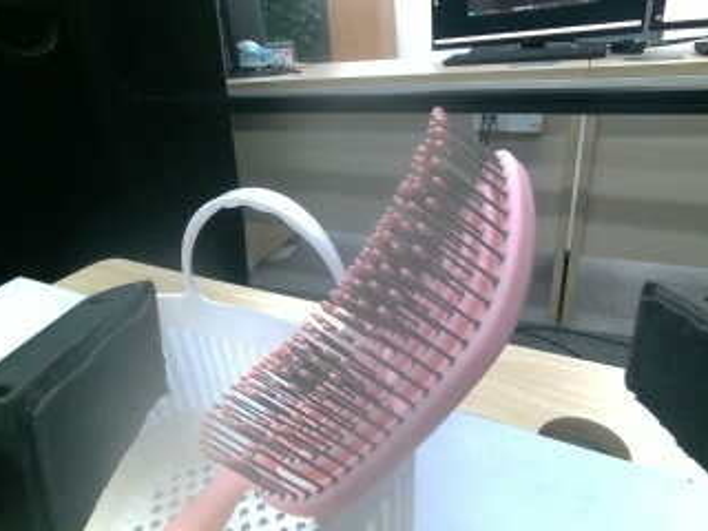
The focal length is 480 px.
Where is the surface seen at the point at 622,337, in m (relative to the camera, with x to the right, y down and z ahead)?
(0.752, 0.201, 1.348)

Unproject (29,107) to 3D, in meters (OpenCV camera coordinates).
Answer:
(-0.874, -0.427, 1.276)

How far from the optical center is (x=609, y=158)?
1.16 m

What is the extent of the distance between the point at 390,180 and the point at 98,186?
0.89 metres

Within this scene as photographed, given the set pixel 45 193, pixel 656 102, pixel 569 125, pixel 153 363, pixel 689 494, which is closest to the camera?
pixel 153 363

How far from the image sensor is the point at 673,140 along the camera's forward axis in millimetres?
1083

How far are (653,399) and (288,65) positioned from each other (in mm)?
1937

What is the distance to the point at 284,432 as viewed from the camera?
0.430 feet

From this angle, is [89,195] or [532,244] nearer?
[532,244]

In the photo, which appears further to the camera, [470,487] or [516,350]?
[516,350]

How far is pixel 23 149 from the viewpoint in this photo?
127.7cm

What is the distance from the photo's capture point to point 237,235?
1.41 meters

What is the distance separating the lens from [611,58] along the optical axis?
1181mm

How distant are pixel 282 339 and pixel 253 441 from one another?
0.243 feet

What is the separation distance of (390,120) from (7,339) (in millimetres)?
1134

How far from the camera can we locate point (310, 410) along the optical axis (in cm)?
12.8

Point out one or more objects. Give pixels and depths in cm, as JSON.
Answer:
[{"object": "basket", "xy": [213, 366], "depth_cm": 23.7}]

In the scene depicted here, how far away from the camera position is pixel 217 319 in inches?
8.75
